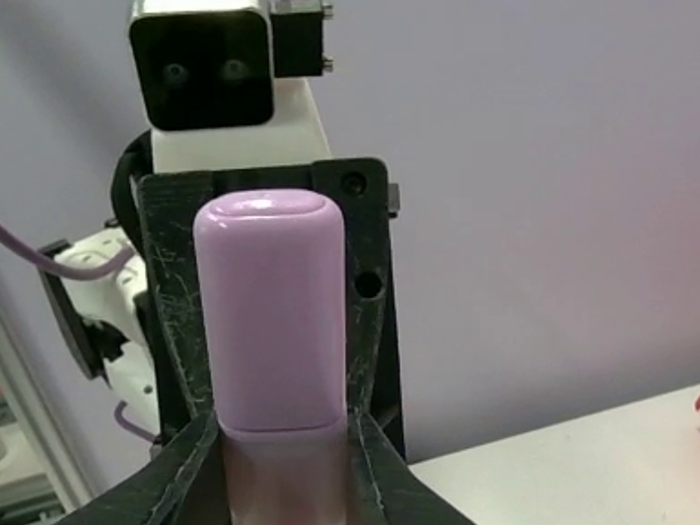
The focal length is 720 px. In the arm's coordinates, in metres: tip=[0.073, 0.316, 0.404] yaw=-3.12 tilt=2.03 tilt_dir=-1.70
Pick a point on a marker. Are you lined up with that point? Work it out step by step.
Marker: pixel (280, 433)
Going straight down, the gripper lands: below the image
Error right in the image ≈ 0.003 m
Error up in the image ≈ -0.016 m (measured parallel to the ground, though from here the point appears above the landing spot)
Image right, in the arm's axes = (cos(yaw), sin(yaw)) = (cos(-3.12), sin(-3.12)) = (-1.000, -0.022)
Image up, in the arm's axes = (-sin(yaw), cos(yaw)) = (0.022, -1.000)
Move = error right × image right + error up × image up = 0.003 × (-1.000, -0.022) + (-0.016) × (0.022, -1.000) = (-0.003, 0.016) m
New position = tip + move = (0.073, 0.316) + (-0.003, 0.016) = (0.070, 0.332) m
Distance to move = √((-0.003)² + 0.016²) = 0.016 m
Lined up (within 0.02 m)? 0.016 < 0.02, so yes
